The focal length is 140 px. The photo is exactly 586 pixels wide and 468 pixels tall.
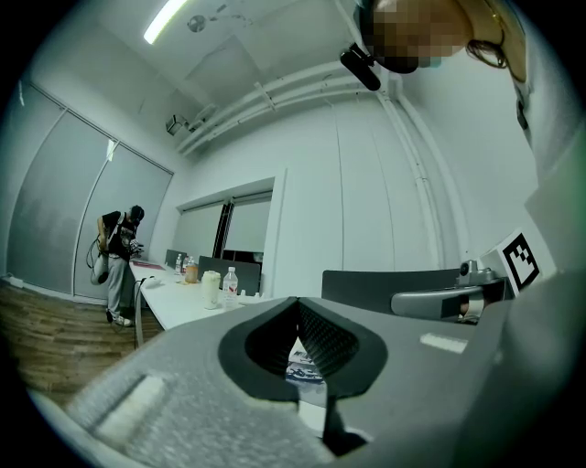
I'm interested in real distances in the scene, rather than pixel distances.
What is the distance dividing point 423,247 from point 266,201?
1344mm

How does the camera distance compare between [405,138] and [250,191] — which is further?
[250,191]

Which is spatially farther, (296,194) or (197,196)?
(197,196)

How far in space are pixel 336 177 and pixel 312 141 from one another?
0.51 m

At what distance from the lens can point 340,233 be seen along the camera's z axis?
0.85 meters

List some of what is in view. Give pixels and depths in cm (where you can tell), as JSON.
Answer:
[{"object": "mat", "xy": [302, 367]}, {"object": "person", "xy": [113, 260]}, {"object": "cup", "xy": [211, 288], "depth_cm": 58.7}]

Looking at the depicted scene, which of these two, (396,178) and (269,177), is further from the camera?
(269,177)

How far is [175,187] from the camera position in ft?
6.39

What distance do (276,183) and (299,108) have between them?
119.9 cm

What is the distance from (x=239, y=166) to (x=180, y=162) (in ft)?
5.33

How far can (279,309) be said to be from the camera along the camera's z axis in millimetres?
90

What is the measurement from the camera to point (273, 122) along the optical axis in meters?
1.51

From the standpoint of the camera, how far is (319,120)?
1.21 metres

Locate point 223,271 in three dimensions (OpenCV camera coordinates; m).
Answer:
(-0.570, 0.333, 1.013)

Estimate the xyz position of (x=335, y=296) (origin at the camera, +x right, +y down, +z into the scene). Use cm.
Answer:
(20.9, 34.0, 65.3)

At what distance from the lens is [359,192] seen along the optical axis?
86.8 cm

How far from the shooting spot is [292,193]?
1077 millimetres

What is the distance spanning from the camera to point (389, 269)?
0.69m
